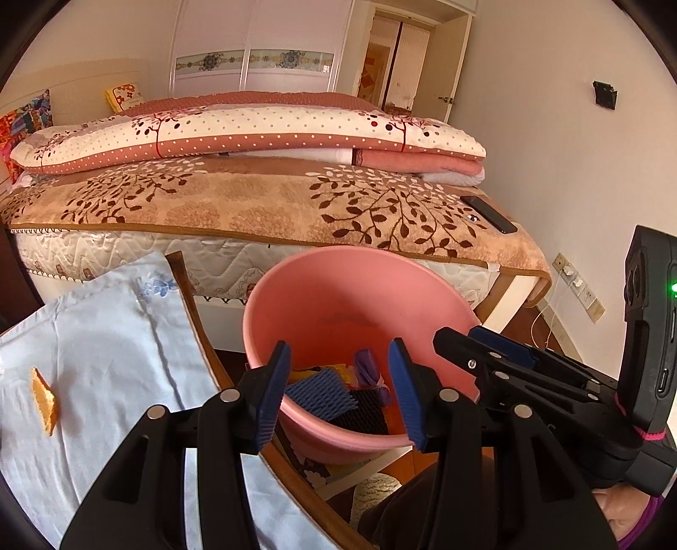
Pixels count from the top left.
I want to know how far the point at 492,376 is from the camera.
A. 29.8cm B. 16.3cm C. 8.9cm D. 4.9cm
C
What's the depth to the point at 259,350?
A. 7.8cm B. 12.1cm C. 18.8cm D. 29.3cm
C
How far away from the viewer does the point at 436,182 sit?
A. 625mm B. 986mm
A
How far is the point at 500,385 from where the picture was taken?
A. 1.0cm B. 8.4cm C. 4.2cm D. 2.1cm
B
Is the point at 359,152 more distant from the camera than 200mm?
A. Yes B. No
A
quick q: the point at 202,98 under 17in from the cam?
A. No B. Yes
A
